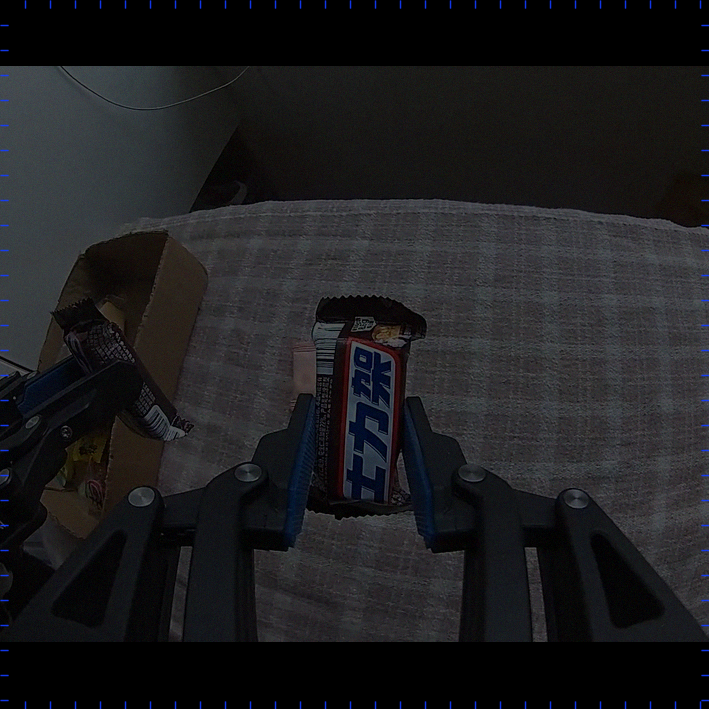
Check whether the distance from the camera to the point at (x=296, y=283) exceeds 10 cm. yep
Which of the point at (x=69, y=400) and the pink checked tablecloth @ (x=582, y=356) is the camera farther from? the pink checked tablecloth @ (x=582, y=356)
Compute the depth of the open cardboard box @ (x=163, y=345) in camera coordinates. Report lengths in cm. about 24.4 cm
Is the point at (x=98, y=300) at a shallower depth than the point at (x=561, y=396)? nope
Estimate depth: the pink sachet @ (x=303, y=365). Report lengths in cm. about 24.2 cm
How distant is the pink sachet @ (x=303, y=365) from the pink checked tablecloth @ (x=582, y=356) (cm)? about 18.9 cm
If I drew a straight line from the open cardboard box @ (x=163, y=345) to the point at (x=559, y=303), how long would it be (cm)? about 29.0 cm
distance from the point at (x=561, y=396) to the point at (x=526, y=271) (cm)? about 9.1 cm
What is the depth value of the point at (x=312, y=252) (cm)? about 27.5 cm
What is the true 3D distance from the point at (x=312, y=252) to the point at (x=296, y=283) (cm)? about 2.9 cm
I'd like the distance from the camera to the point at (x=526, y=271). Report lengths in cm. about 22.4 cm
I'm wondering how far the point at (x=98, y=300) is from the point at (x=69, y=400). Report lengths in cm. about 30.1 cm
